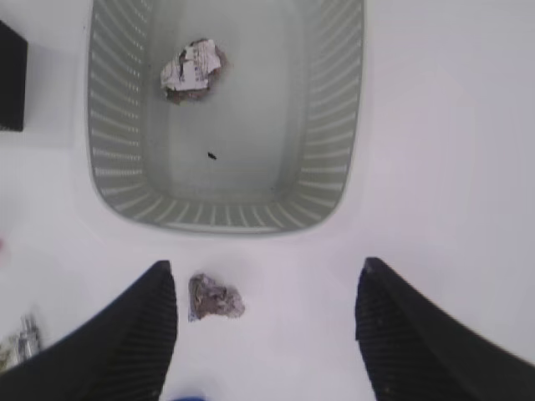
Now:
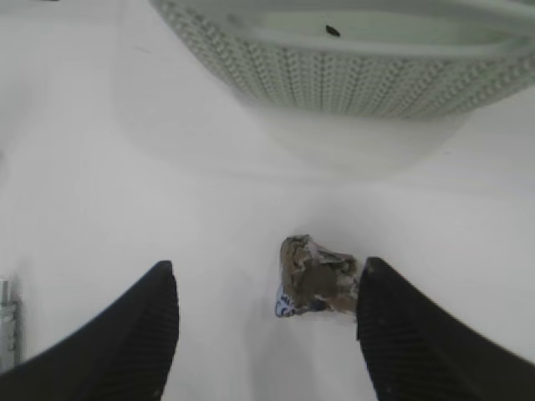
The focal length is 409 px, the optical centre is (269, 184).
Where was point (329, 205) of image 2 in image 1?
[213, 256]
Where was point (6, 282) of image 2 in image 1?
[26, 320]
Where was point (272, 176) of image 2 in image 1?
[181, 242]
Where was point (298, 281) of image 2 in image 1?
[198, 307]
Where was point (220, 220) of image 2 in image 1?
hidden
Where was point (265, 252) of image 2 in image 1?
[180, 285]
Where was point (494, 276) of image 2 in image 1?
[294, 284]
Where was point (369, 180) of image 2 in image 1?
[234, 240]
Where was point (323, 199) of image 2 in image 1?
[210, 253]
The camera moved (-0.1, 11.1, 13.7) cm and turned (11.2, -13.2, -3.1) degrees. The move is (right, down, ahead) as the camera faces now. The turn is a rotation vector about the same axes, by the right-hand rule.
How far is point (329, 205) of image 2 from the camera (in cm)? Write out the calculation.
Same point in image 1: (213, 256)
Lens distortion: small
With the camera's turn undone = (213, 256) rotated by (-11.2, 13.2, 3.1) degrees = (301, 341)
Parallax in y = 341 - 205 = 136 px
Pixels from centre = 341 - 184 = 157 px
Depth = (focal length × move down - pixels from centre × move ahead) / parallax = (409 × 11.1 - 157 × 13.7) / 136 = (4539.9 - 2150.9) / 136 = 2389 / 136 = 17.6 cm
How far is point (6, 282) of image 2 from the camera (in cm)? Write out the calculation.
Same point in image 1: (26, 320)
Lens distortion: small
With the camera's turn undone = (26, 320) rotated by (-11.2, 13.2, 3.1) degrees = (118, 385)
Parallax in x = 118 - 6 = 112 px
Pixels from centre = 118 - 269 = -151 px
Depth = (focal length × move right - pixels from centre × move ahead) / parallax = (409 × (-0.1) - (-151) × 13.7) / 112 = (-40.9 - (-2068.7)) / 112 = 2027.8 / 112 = 18.1 cm
